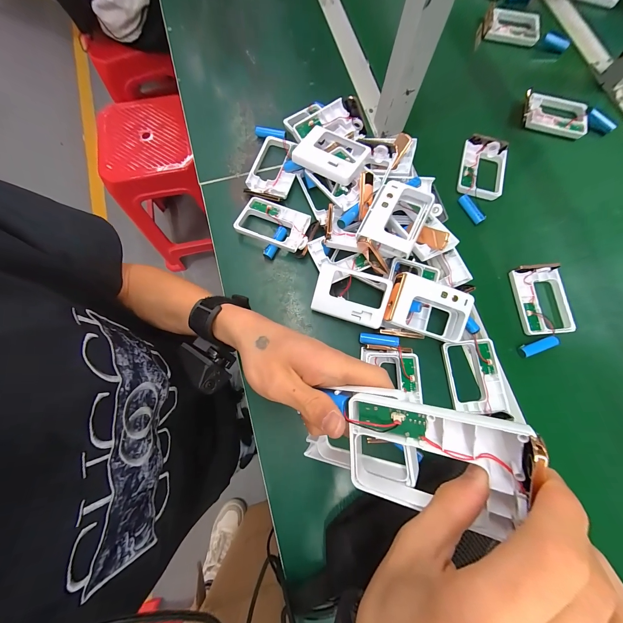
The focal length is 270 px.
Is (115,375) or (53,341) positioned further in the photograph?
(115,375)

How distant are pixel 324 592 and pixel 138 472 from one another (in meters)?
0.23

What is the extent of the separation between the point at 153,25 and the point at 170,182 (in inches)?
17.54

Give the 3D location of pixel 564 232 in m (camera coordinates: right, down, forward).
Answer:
(0.386, -0.121, 0.405)

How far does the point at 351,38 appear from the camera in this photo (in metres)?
0.57

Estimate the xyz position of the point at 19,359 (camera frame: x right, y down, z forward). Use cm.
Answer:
(-18.3, 3.0, 16.6)

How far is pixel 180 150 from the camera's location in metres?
0.76

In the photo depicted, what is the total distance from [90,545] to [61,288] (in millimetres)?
192

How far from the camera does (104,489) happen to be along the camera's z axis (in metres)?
0.20

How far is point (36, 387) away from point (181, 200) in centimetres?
120.5

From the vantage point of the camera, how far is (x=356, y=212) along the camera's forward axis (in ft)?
1.19

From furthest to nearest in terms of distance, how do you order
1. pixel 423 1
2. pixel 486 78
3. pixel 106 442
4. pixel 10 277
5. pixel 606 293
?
pixel 486 78 → pixel 606 293 → pixel 423 1 → pixel 106 442 → pixel 10 277

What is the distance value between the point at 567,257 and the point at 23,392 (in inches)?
24.66

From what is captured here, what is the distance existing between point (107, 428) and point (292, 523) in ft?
0.79

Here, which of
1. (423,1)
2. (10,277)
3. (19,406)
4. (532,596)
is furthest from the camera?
(423,1)

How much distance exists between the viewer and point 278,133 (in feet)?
1.38

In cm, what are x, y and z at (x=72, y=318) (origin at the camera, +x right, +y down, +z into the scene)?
(-18.9, 0.6, 20.9)

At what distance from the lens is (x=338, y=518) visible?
314 mm

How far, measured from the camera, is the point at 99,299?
25.1cm

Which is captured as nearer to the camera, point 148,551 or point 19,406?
point 19,406

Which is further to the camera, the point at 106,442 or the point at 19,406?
the point at 106,442

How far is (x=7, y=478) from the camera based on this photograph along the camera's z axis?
0.467ft

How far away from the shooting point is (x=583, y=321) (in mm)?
393
